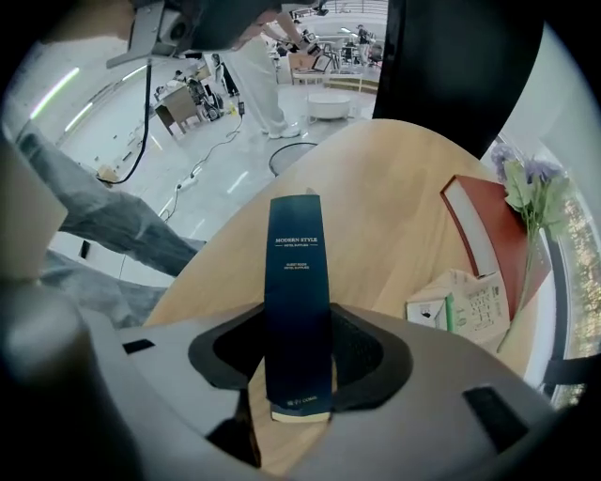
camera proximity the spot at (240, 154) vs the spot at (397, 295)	The spot at (397, 295)
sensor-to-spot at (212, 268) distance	13.3 cm
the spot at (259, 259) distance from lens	13.2 cm
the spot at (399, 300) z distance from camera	10.2 cm
